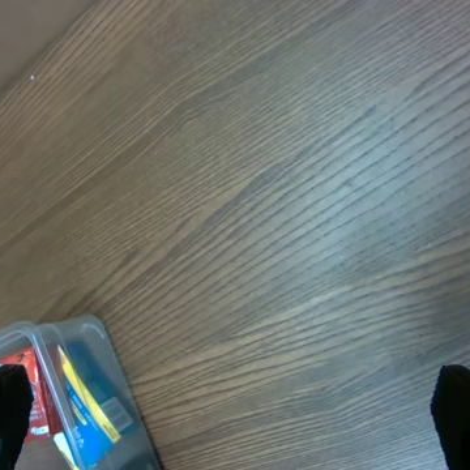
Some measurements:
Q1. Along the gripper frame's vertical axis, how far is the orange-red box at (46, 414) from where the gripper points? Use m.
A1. 0.265 metres down.

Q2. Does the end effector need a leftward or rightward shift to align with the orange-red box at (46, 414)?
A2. Left.

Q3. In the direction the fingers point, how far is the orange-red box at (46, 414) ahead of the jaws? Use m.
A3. 0.232 metres.

